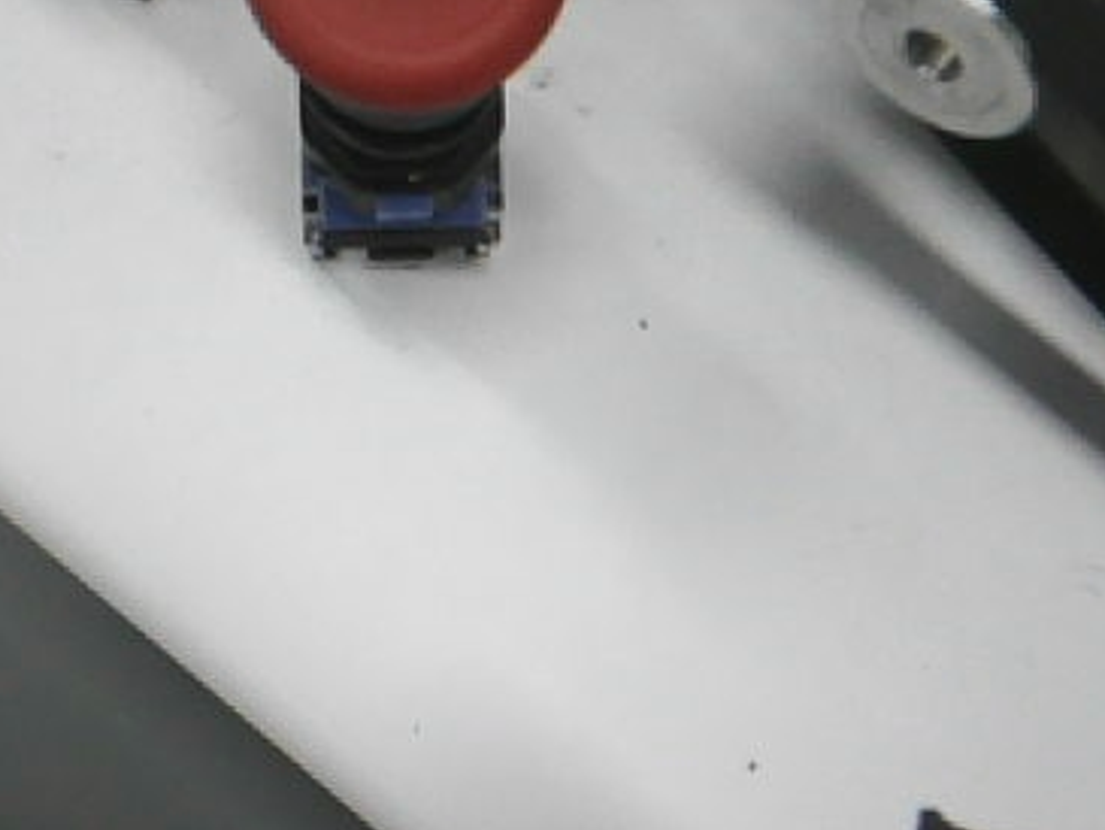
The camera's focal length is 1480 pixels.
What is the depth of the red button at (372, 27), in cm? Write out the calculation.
Actual size ≈ 3.2 cm
Edges: (264, 27), (549, 27)
Apparent size = 549 - 264 = 285 px
Distance = focal length * actual size / apparent size = 1480 * 3.2 / 285 = 16.6 cm
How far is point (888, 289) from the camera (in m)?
0.242
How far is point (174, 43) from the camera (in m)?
0.242
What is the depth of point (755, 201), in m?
0.242
